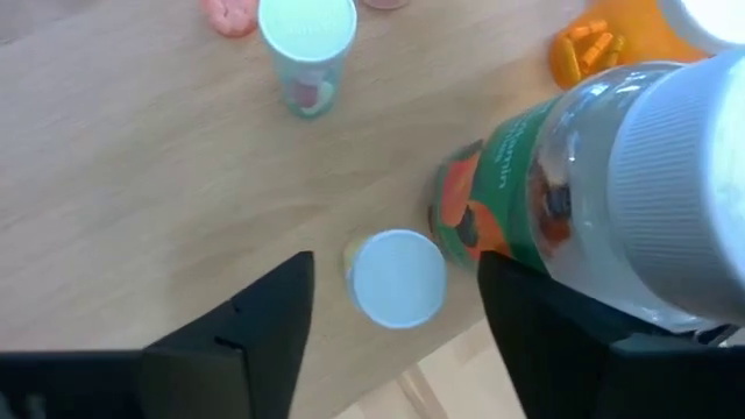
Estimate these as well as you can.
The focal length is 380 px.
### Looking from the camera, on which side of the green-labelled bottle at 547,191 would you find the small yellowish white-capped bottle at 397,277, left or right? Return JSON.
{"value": "left"}

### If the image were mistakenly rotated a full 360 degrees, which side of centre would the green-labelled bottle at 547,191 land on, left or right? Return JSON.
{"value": "right"}

